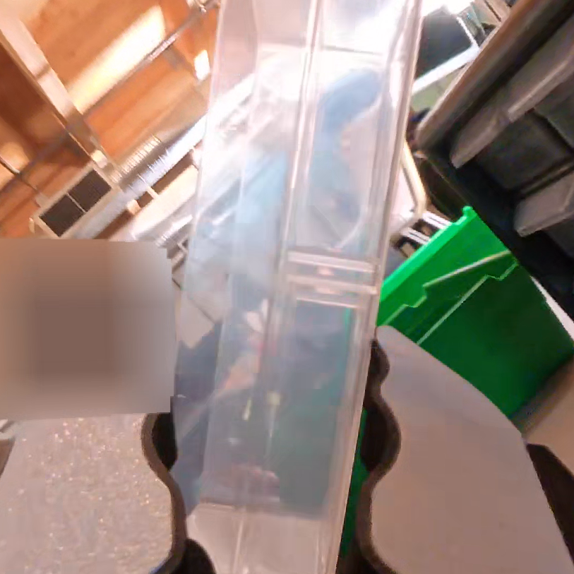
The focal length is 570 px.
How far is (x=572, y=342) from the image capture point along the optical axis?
48.6 cm

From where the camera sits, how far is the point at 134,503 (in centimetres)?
7.6

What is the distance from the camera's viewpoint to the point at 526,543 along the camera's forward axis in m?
0.07

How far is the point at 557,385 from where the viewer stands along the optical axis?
461 mm
